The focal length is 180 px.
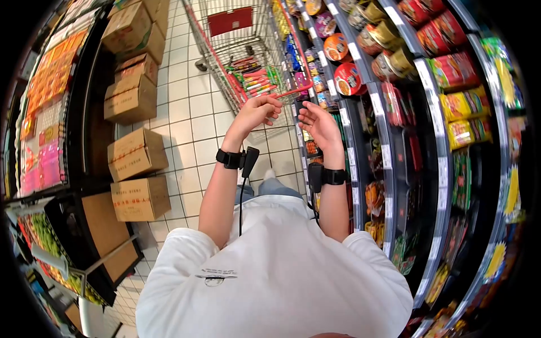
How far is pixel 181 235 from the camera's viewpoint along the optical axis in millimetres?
280

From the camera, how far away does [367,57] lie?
0.581m

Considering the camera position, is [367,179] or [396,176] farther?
[367,179]

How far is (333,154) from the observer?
1.221 ft

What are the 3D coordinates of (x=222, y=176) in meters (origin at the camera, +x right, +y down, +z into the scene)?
(-0.094, 0.017, 0.361)

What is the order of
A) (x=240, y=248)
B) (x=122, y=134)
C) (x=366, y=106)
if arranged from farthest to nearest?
(x=122, y=134) → (x=366, y=106) → (x=240, y=248)

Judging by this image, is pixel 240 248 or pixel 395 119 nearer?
pixel 240 248

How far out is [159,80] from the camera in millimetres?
1263

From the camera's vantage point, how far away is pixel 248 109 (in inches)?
14.47

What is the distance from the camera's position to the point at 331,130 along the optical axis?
36.4 cm

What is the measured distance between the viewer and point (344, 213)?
37.0 centimetres

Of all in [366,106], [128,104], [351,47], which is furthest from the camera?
[128,104]

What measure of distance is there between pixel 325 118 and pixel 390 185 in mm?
483

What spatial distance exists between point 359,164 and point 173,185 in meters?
1.378

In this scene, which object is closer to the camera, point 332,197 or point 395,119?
point 332,197

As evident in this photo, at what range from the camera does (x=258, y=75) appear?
93.3 cm

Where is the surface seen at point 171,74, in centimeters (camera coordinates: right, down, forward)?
(-90.6, -88.9, 128.8)

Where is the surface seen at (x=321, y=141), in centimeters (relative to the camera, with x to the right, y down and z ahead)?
(12.9, -6.4, 39.6)

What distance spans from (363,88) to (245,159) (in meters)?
0.746

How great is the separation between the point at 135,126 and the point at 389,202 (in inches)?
75.81

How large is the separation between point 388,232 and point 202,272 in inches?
30.43

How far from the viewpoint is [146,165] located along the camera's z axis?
38.08 inches

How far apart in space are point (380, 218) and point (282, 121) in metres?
1.079
